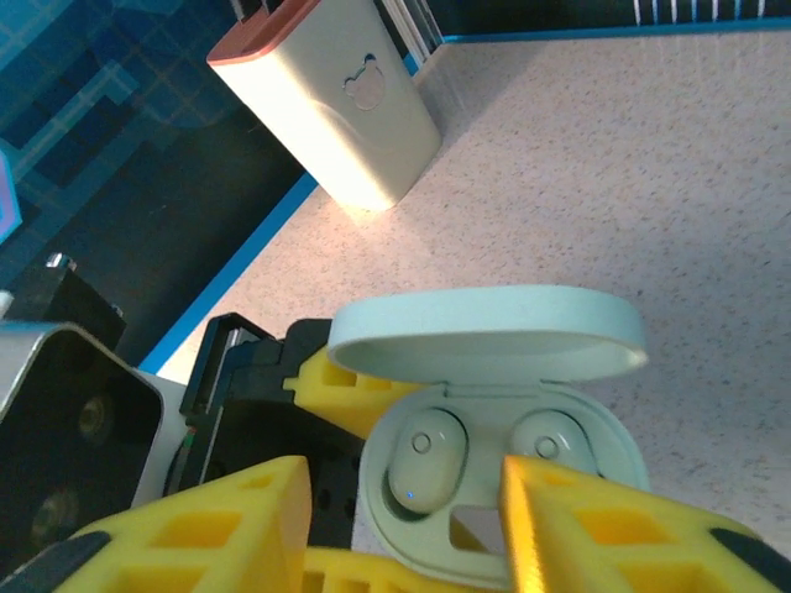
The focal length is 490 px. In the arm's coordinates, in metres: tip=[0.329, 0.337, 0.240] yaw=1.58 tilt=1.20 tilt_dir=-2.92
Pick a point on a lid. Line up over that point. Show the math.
Lid: at (487, 330)
Spot straight below the gripper: (428, 496)
Offset right in the image ≈ 0.026 m
Offset up in the image ≈ 0.013 m
Image right, in the arm's axes = (cos(yaw), sin(yaw)) = (cos(1.58), sin(1.58)) = (-0.009, 1.000)
Image up, in the arm's axes = (-sin(yaw), cos(yaw)) = (-1.000, -0.009)
Move = offset right · image right + offset up · image up = 0.026 · (-0.009, 1.000) + 0.013 · (-1.000, -0.009) = (-0.013, 0.026) m
New position = tip + move = (0.329, 0.337) + (-0.013, 0.026) = (0.316, 0.363) m
Length of the move = √((-0.013)² + 0.026²) = 0.029 m
Lined up before the move (within 0.02 m)? 0.029 ≥ 0.02, so no
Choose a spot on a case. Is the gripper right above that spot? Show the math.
Case: at (494, 493)
Spot straight below the gripper: (428, 496)
Offset right in the image ≈ 0.013 m
Offset up in the image ≈ 0.000 m
Image right, in the arm's axes = (cos(yaw), sin(yaw)) = (cos(1.58), sin(1.58)) = (-0.009, 1.000)
Image up, in the arm's axes = (-sin(yaw), cos(yaw)) = (-1.000, -0.009)
Move = offset right · image right + offset up · image up = 0.013 · (-0.009, 1.000) + 0.000 · (-1.000, -0.009) = (0.000, 0.013) m
New position = tip + move = (0.329, 0.337) + (0.000, 0.013) = (0.329, 0.350) m
Length of the move = √(0.000² + 0.013²) = 0.013 m
Lined up (within 0.02 m)? 0.013 < 0.02, so yes
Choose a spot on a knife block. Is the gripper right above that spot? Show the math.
Knife block: at (328, 105)
Spot straight below the gripper: (428, 496)
Offset right in the image ≈ -0.117 m
Offset up in the image ≈ 0.377 m
Image right, in the arm's axes = (cos(yaw), sin(yaw)) = (cos(1.58), sin(1.58)) = (-0.009, 1.000)
Image up, in the arm's axes = (-sin(yaw), cos(yaw)) = (-1.000, -0.009)
Move = offset right · image right + offset up · image up = -0.117 · (-0.009, 1.000) + 0.377 · (-1.000, -0.009) = (-0.376, -0.120) m
New position = tip + move = (0.329, 0.337) + (-0.376, -0.120) = (-0.047, 0.217) m
Length of the move = √((-0.376)² + (-0.120)²) = 0.395 m
Lined up (within 0.02 m)? 0.395 ≥ 0.02, so no
